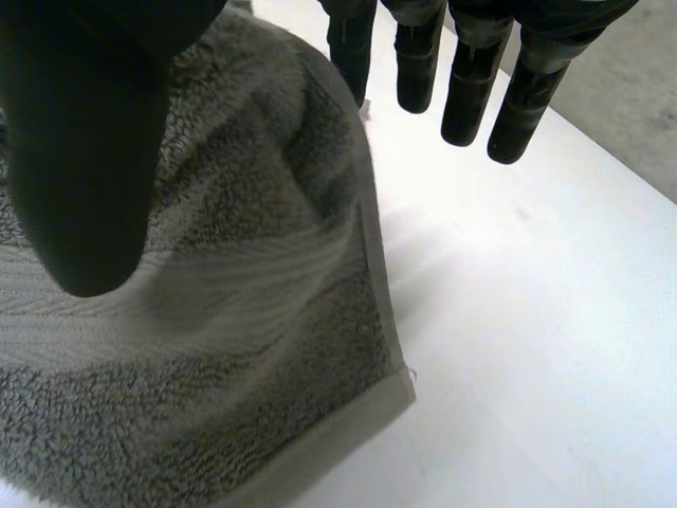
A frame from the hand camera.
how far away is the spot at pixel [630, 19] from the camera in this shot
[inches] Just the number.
21.4
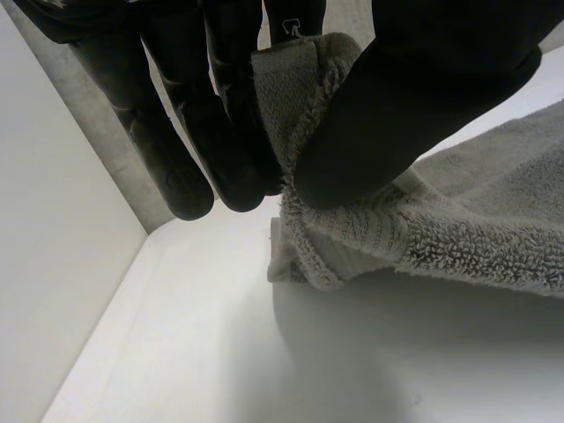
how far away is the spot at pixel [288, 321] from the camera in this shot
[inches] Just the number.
11.4
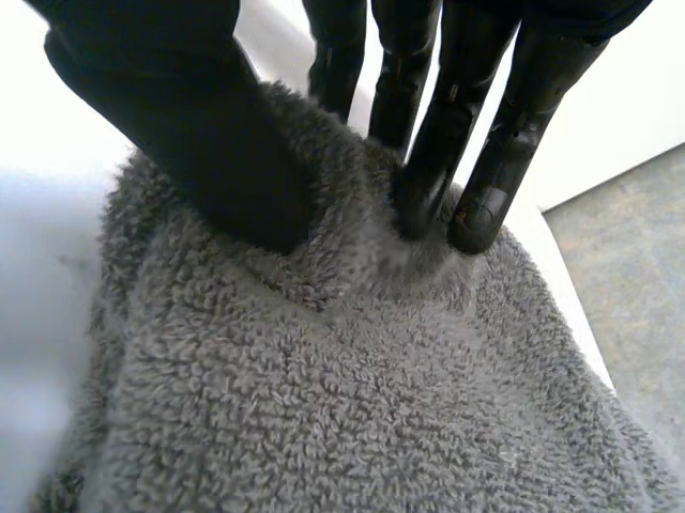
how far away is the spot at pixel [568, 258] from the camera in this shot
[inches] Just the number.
29.8
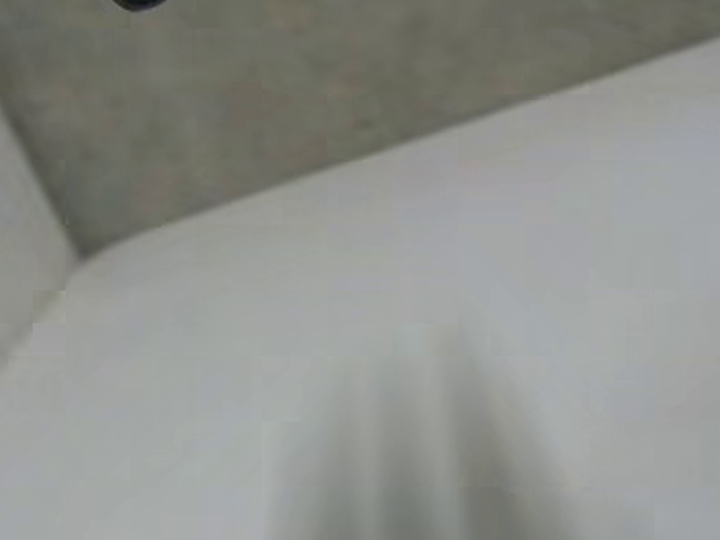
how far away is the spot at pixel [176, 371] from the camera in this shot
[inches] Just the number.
18.8
